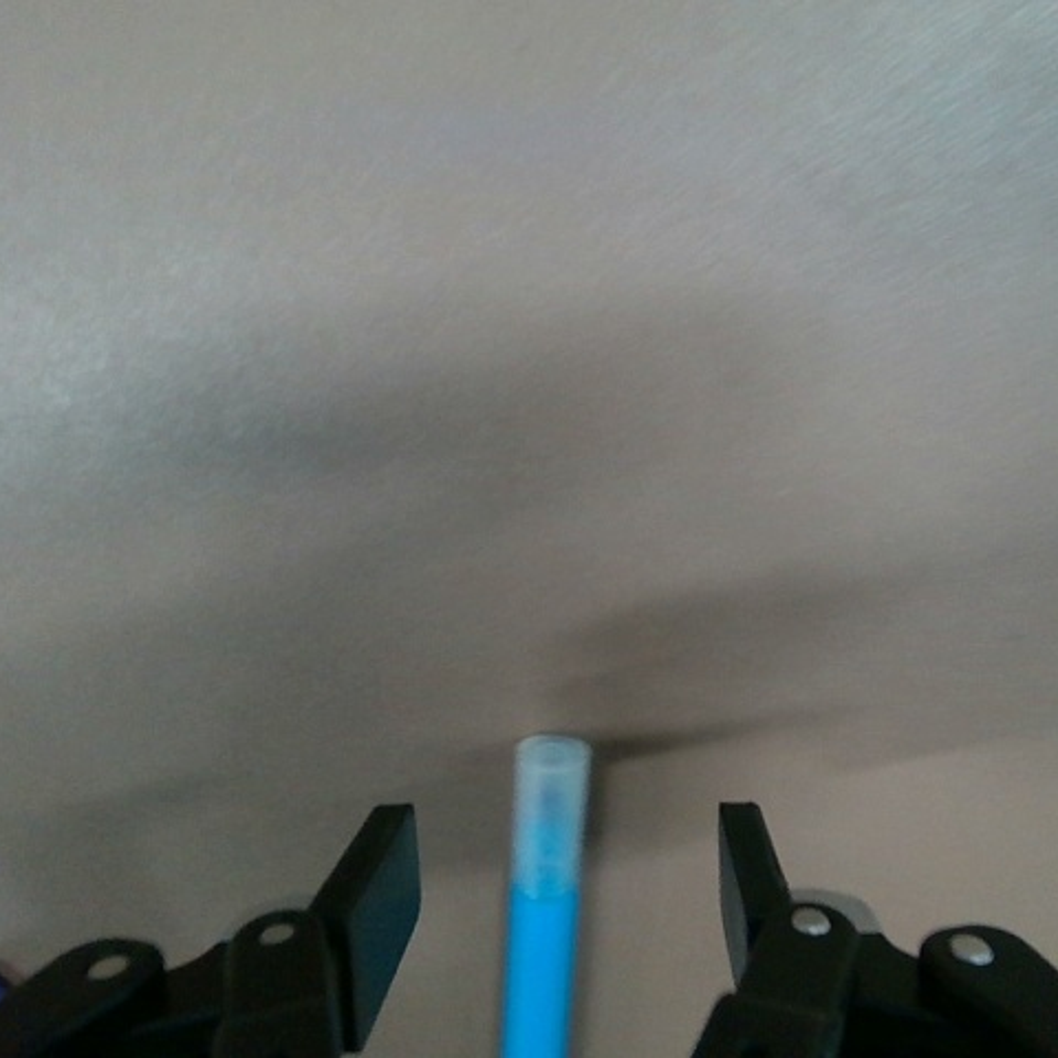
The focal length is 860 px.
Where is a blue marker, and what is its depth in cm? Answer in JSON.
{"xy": [552, 765], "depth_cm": 18.8}
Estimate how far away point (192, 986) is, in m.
0.109
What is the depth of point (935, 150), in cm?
15.4
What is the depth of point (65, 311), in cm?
17.0
